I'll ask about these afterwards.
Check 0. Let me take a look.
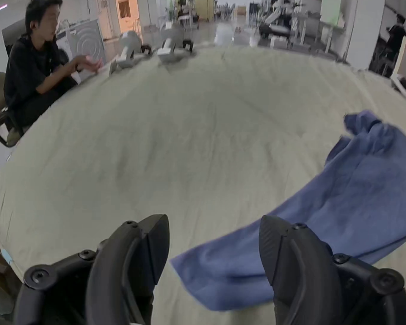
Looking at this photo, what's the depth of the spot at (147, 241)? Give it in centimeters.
8.3 cm
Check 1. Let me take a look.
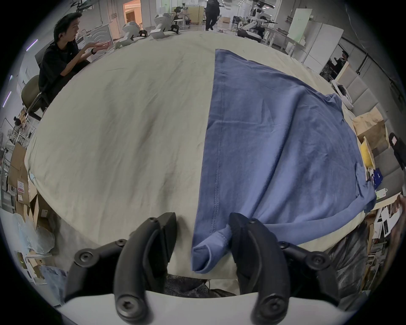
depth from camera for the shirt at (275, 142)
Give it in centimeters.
17.1 cm
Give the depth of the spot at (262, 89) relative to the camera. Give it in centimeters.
21.0 cm
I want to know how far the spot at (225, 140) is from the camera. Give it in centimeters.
16.5 cm
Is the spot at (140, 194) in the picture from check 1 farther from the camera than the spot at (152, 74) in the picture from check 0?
no
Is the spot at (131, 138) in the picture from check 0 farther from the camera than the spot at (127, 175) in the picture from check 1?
yes
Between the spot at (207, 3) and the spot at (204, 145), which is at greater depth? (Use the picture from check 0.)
the spot at (207, 3)
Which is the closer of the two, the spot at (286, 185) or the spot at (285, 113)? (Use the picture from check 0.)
the spot at (286, 185)
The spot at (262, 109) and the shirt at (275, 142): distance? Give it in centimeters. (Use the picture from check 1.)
7.1 cm
